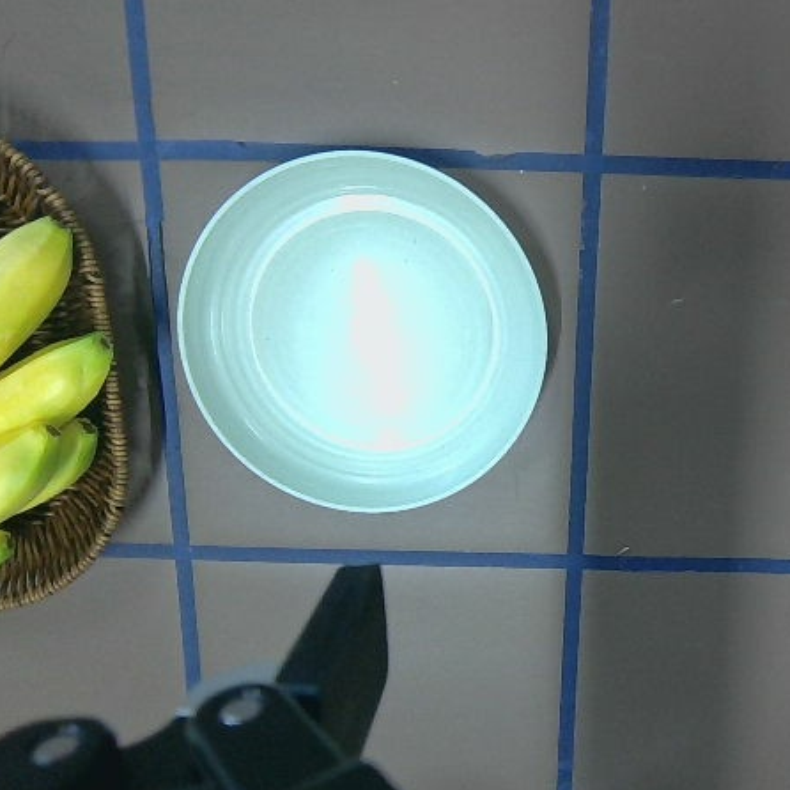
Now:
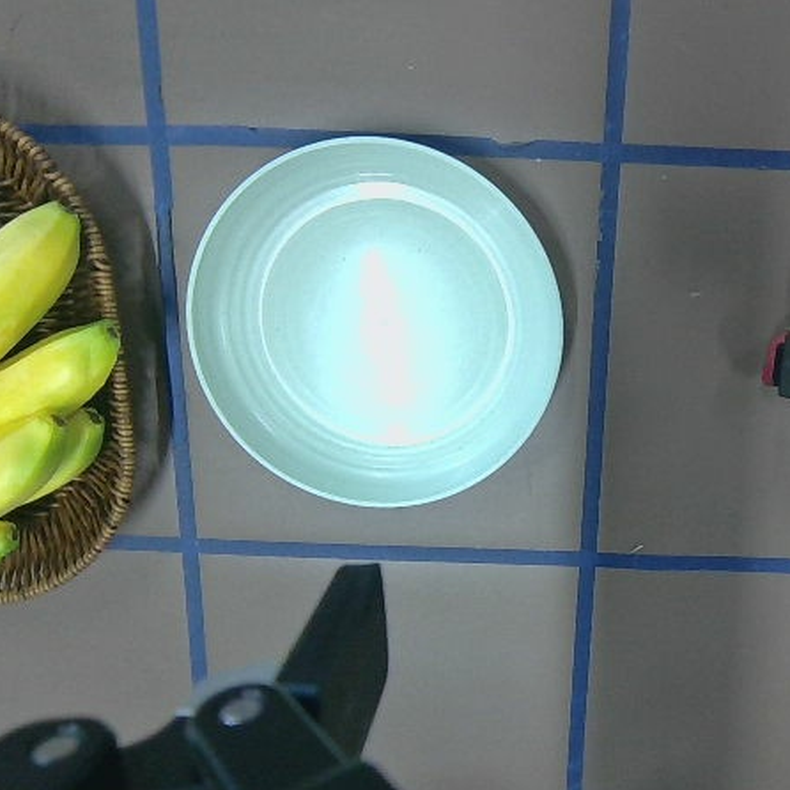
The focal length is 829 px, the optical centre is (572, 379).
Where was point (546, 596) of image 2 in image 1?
[534, 598]
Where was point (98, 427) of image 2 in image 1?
[91, 437]
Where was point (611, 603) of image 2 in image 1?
[599, 604]
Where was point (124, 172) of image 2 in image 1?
[116, 187]
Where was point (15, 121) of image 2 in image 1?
[7, 138]
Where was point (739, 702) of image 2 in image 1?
[725, 701]
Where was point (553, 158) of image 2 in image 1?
[536, 170]
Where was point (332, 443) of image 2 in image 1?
[322, 450]
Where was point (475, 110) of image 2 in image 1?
[459, 124]
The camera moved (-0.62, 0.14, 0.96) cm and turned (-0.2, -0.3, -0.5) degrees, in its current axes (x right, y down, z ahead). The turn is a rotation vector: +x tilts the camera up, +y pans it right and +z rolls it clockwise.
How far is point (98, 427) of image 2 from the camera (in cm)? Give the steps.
Match in image 1: (91, 437)
Lens distortion: small
Without the rotation = (91, 437) rotated by (0.2, 0.3, 0.5) degrees = (96, 430)
Shift in y = 430 - 427 = 3 px, too small to triangulate
Depth by eye ≈ 43.0 cm
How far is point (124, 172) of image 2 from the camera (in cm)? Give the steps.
Match in image 1: (116, 187)
Lens distortion: small
Without the rotation = (116, 187) rotated by (0.2, 0.3, 0.5) degrees = (123, 181)
Shift in y = 181 - 172 = 9 px, too small to triangulate
Depth by eye ≈ 43.6 cm
